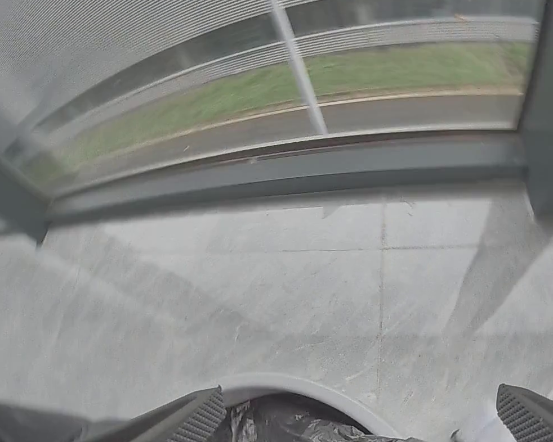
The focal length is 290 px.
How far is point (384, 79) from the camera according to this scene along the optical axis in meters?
0.412

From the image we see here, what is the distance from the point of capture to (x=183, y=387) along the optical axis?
0.449 metres

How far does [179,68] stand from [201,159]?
0.710 feet

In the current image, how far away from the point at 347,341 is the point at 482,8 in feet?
1.638

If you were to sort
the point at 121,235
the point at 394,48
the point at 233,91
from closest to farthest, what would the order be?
the point at 394,48
the point at 233,91
the point at 121,235

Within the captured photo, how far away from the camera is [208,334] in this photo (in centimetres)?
48.1

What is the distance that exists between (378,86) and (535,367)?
48.2 cm

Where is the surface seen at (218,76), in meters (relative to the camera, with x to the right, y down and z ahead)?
(-0.107, -0.245, 0.484)

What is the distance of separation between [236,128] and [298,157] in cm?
13.8

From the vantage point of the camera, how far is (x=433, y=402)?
0.957 ft

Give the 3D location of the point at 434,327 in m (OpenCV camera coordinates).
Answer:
(0.212, 0.146, 0.342)

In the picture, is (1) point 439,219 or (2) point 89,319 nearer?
(1) point 439,219

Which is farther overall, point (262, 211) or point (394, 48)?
point (262, 211)

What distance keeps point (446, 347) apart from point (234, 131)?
534 mm

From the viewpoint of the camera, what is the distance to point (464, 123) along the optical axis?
1.377ft

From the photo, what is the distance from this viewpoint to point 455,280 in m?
0.360

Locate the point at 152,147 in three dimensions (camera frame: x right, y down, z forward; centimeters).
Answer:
(-28.9, -16.9, 67.1)

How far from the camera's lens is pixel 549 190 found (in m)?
0.295

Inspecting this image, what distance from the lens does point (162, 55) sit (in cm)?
46.9

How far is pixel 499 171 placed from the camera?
38.6 cm

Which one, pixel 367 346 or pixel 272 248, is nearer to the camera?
pixel 367 346

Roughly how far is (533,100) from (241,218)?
1.808ft

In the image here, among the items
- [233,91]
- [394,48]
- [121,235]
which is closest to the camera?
[394,48]
